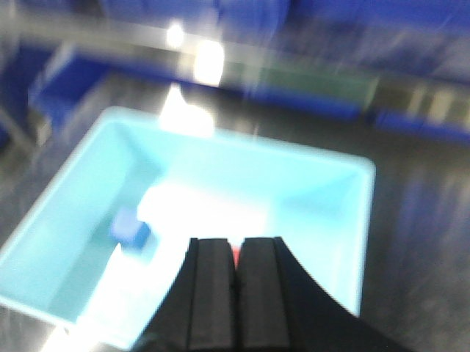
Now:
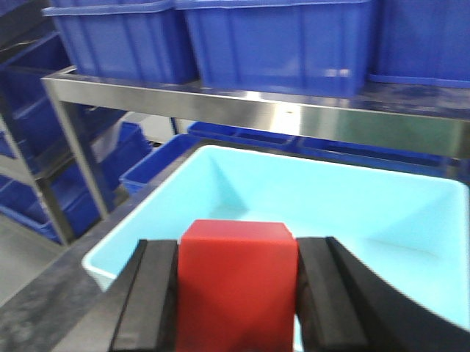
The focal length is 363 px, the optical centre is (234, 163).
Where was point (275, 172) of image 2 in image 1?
[192, 145]
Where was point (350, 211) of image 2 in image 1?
[266, 182]
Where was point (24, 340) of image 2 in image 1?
out of view
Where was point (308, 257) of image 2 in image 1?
on the gripper
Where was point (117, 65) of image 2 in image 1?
out of view
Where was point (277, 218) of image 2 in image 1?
[196, 184]
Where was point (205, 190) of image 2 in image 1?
[118, 158]
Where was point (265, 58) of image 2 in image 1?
out of view
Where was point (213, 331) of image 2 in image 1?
out of view
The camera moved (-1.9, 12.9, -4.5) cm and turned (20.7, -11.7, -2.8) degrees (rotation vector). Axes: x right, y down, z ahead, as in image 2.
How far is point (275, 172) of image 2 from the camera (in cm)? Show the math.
Match in image 1: (192, 145)
Lens distortion: small
Without the rotation = (192, 145) rotated by (-20.7, 11.7, 2.8) degrees = (265, 280)
Disparity in y = 280 - 172 = 108 px
Pixels from centre = 280 - 163 = 117 px
Depth = (focal length * move down - pixels from centre * move ahead) / disparity = (363 * 12.9 - 117 * (-4.5)) / 108 = (4682.7 - (-526.5)) / 108 = 5209.2 / 108 = 48.2 cm
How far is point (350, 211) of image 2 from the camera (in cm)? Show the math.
Match in image 1: (266, 182)
Lens distortion: small
Without the rotation = (266, 182) rotated by (-20.7, 11.7, 2.8) degrees = (346, 331)
Disparity in y = 331 - 211 = 120 px
Pixels from centre = 331 - 163 = 168 px
Depth = (focal length * move down - pixels from centre * move ahead) / disparity = (363 * 12.9 - 168 * (-4.5)) / 120 = (4682.7 - (-756)) / 120 = 5438.7 / 120 = 45.3 cm
